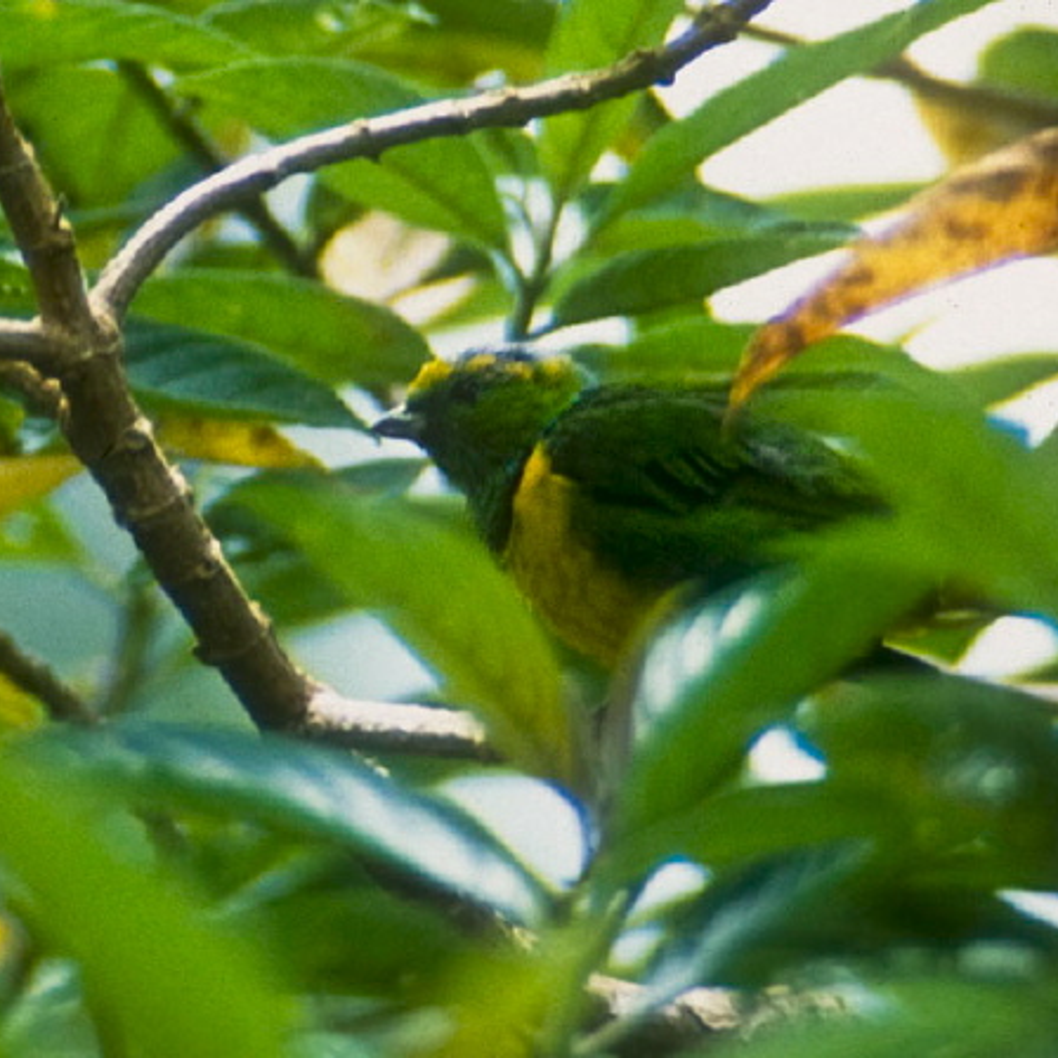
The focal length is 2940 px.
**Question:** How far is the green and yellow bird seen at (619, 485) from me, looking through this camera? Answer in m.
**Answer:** 0.52

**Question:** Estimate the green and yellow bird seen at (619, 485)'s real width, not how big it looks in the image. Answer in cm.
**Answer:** 5

